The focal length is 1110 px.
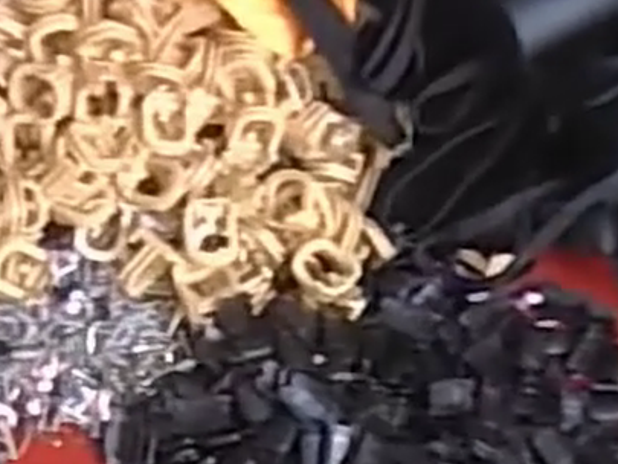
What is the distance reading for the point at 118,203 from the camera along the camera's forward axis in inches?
17.25

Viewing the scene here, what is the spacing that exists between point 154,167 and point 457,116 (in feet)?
0.408

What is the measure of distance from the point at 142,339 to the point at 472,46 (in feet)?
0.577

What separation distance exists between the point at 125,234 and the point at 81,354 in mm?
52

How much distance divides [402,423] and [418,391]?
0.047 ft

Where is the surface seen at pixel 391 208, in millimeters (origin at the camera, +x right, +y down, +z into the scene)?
(34, -9, 473)

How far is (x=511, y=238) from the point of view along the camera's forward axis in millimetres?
458

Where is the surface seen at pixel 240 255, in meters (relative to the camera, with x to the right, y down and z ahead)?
(-0.028, 0.010, 0.446)

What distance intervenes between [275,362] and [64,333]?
84 millimetres

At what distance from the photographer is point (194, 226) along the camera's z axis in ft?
1.448

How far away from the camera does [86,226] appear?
42.9 centimetres

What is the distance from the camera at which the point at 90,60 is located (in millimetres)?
438

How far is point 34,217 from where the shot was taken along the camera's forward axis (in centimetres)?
42.3

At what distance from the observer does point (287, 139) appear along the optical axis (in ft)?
1.549

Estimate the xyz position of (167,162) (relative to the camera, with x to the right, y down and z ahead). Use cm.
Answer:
(-5.7, -2.8, 44.6)

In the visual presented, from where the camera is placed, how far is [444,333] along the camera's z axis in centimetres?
44.7

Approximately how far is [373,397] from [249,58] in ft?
0.478

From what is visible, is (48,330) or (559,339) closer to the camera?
(48,330)

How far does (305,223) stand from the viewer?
457 mm
